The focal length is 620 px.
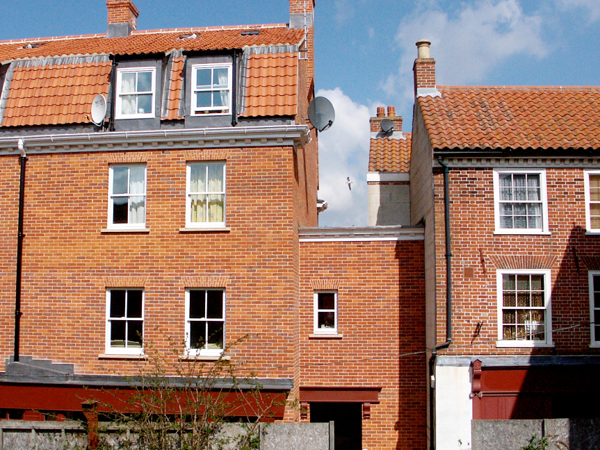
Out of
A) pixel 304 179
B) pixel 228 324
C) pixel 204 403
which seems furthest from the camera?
pixel 304 179

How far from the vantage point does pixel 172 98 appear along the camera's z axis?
15828 millimetres

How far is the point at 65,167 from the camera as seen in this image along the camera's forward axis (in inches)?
621

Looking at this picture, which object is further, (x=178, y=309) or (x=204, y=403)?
(x=178, y=309)

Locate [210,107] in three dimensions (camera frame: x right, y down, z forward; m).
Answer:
(-2.29, -3.00, 15.72)

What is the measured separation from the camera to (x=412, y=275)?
54.8ft

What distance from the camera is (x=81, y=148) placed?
15714 mm

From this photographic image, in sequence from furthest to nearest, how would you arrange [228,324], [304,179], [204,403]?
[304,179] → [228,324] → [204,403]

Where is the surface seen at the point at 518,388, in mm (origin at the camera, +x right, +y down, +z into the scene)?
(5172, 3897, 14947)

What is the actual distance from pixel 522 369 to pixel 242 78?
990 centimetres

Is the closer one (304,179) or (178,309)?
(178,309)

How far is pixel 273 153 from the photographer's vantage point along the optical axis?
15.3m

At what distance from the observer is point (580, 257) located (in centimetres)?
1559

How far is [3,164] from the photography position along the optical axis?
52.5 ft

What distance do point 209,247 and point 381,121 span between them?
41.7 ft

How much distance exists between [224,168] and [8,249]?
6.08 metres

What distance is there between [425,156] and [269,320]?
6.38 m

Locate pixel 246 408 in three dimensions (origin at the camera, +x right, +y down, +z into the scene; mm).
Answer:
(-1226, 4196, 13947)

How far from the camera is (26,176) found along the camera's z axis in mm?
15872

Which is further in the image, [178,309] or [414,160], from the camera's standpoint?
[414,160]

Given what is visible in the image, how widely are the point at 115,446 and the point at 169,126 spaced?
330 inches

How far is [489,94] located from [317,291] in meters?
7.63

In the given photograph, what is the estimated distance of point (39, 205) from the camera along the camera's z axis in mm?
15749
